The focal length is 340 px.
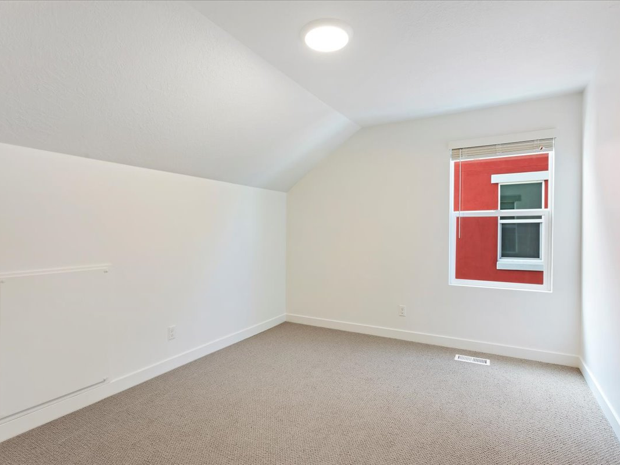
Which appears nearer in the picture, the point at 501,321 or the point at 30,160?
the point at 30,160

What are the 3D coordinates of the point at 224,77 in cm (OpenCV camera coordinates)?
(-60, -109, 240)

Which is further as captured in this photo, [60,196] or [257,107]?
[257,107]

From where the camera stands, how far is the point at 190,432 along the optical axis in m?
2.06

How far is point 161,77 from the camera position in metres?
2.14

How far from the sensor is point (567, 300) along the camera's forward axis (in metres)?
3.04

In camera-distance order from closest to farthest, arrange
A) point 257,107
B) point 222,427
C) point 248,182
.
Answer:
point 222,427 < point 257,107 < point 248,182

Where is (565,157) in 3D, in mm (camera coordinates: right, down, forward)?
(2316, -683, 3023)

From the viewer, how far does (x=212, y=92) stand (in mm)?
2457

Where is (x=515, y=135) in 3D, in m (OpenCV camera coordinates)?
(1.99, -0.93, 3.23)

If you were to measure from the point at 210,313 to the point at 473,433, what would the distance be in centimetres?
247

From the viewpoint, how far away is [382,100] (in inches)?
125

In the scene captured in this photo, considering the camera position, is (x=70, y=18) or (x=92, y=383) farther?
(x=92, y=383)

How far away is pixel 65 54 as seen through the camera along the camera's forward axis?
1.75m

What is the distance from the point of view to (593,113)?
8.48 ft

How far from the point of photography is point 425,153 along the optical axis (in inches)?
145

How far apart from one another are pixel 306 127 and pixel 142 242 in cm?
189

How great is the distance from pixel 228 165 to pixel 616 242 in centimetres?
310

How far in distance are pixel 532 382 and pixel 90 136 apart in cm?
377

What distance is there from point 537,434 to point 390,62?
2.62 m

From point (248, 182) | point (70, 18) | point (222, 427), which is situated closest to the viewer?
point (70, 18)

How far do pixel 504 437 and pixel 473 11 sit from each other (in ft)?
8.09

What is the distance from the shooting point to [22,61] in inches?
66.6
